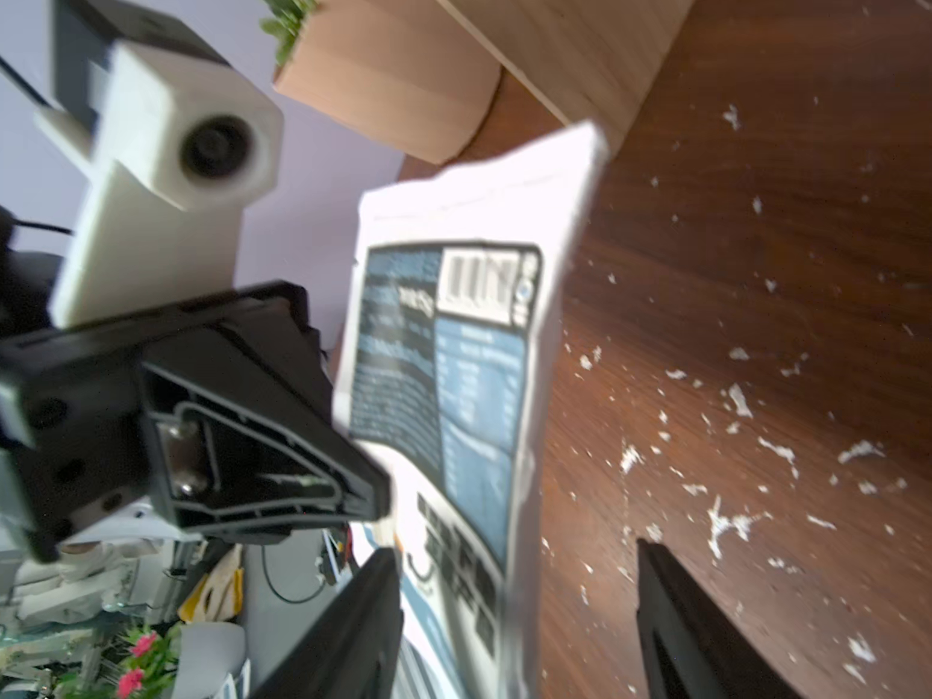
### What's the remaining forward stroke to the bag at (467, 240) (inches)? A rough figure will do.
The bag at (467, 240) is 1 inch ahead.

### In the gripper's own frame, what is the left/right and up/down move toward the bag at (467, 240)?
Move the gripper 0.7 cm left and 6.6 cm up.

